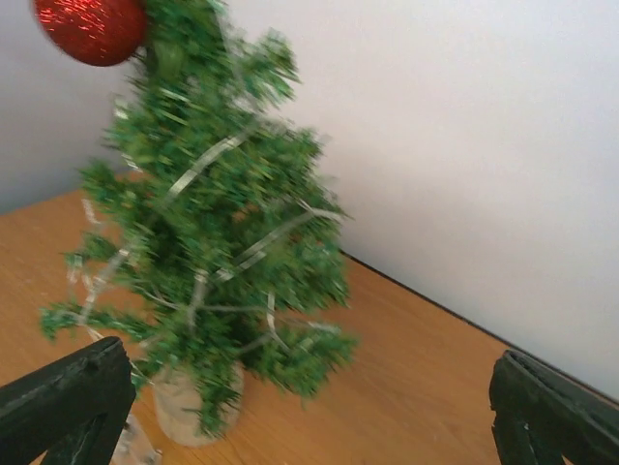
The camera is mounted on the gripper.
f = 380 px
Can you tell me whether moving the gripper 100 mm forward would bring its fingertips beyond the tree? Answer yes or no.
No.
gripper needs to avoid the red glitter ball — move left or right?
right
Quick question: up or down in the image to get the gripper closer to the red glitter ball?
up
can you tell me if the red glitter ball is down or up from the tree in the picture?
up
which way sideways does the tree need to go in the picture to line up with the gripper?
right
